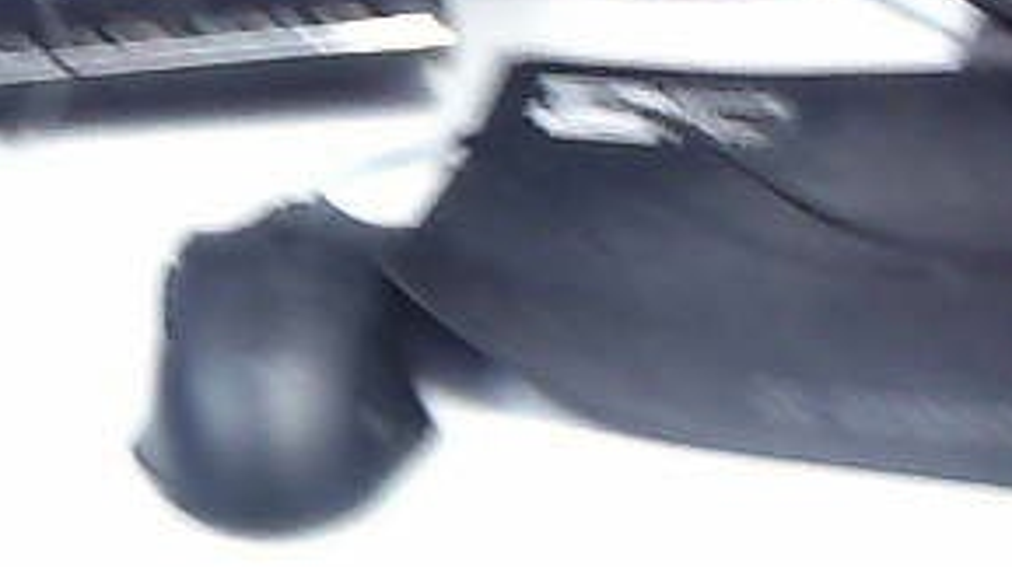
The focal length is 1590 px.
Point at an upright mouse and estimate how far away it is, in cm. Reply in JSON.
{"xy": [281, 362], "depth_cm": 33.6}
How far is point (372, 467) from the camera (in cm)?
33.6
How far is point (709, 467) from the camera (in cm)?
34.7
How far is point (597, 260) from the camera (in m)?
0.409
